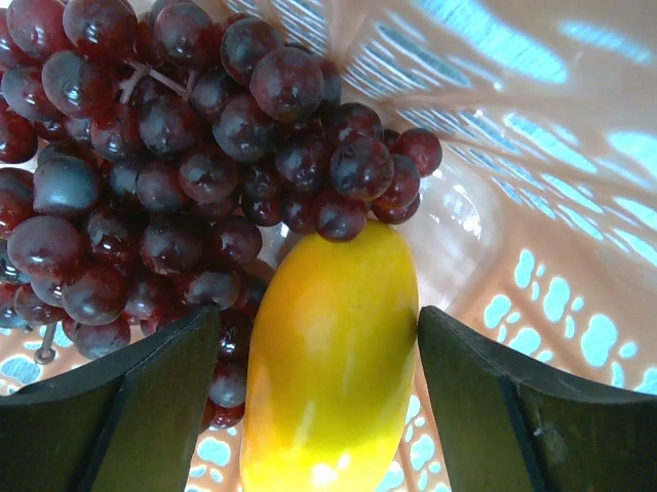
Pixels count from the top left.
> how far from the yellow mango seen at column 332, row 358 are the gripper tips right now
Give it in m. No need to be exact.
~0.03 m
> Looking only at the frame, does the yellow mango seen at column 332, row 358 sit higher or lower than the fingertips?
lower
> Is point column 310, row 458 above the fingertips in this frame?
no
